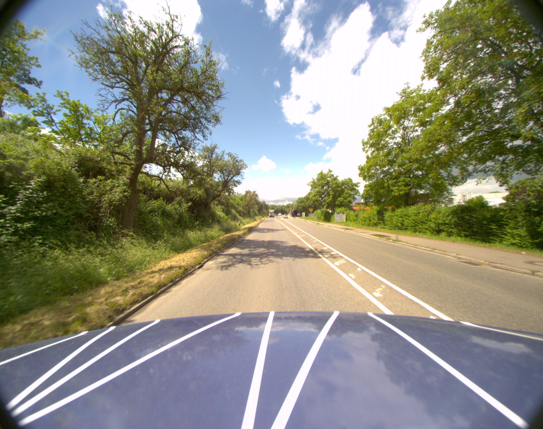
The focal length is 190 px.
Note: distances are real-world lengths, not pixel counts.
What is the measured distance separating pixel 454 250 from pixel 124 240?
47.1ft

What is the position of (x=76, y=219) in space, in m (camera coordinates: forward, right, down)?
(7.44, -7.64, 0.11)

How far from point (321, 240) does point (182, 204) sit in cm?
1112

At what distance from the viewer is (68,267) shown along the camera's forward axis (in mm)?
4843

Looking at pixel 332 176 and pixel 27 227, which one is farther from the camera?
pixel 332 176

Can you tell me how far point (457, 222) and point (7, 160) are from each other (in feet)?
62.8

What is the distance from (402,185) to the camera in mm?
15080

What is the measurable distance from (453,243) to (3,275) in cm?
1538

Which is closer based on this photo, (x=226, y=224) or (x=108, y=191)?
(x=108, y=191)

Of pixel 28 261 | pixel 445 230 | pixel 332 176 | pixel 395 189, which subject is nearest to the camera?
pixel 28 261

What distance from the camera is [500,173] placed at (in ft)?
24.8

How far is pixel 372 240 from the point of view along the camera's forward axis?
11849 millimetres

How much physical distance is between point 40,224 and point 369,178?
20214mm

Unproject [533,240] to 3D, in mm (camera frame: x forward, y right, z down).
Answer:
(7429, 10174, 951)

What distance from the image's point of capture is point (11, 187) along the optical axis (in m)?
6.02

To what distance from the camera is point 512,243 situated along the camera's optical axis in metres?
8.12

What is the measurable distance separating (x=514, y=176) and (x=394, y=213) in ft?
30.7

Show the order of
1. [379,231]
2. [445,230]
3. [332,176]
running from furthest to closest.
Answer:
[332,176] > [379,231] > [445,230]

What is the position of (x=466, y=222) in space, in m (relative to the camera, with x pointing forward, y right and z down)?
(10.15, 10.32, 0.30)

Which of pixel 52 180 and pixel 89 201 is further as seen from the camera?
pixel 89 201

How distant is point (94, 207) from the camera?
8513 mm

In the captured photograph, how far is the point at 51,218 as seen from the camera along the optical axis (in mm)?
6048

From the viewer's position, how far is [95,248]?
255 inches
